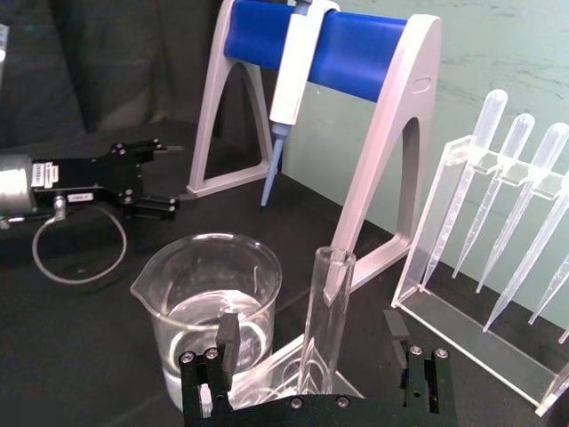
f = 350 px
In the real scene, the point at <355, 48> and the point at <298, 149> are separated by 0.689 m, point to point.
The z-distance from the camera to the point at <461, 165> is 0.296 m.
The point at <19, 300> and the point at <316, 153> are 0.753 m apart.
